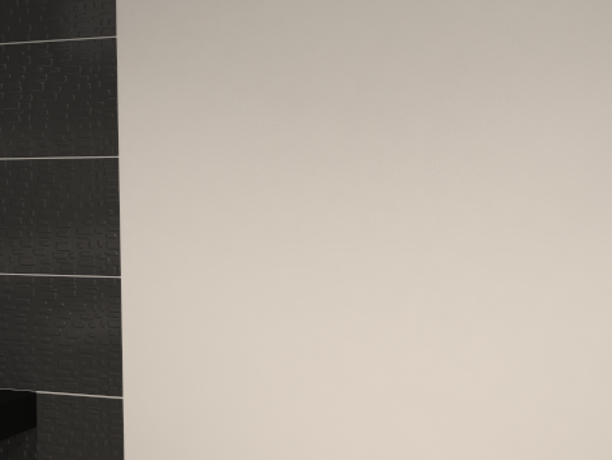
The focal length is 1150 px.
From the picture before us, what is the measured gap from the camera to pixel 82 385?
9.02ft

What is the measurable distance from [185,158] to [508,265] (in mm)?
764

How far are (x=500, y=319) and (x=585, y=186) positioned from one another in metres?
0.32

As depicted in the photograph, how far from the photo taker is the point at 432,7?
2386 millimetres

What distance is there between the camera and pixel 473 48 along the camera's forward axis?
2364 mm

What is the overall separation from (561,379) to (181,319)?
0.85m

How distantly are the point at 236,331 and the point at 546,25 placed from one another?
95cm

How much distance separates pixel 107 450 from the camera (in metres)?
2.74

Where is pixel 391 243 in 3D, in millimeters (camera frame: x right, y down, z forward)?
(180, 26, 2458)

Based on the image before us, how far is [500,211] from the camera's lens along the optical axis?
2.37 metres

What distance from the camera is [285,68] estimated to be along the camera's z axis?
2514 millimetres

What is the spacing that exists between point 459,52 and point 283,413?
874 mm

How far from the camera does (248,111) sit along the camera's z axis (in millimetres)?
2553

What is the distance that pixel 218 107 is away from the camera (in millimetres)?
2578

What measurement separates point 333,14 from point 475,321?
0.71 metres

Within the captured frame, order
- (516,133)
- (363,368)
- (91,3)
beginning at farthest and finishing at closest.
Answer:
(91,3), (363,368), (516,133)

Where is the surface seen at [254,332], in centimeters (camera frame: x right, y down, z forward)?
(-11, 23, 259)

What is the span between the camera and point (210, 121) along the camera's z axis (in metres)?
2.59

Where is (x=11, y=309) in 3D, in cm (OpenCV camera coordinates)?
(-72, 19, 281)

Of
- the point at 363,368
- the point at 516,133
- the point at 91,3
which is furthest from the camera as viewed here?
the point at 91,3

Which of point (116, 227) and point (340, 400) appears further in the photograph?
point (116, 227)

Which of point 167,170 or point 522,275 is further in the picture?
point 167,170
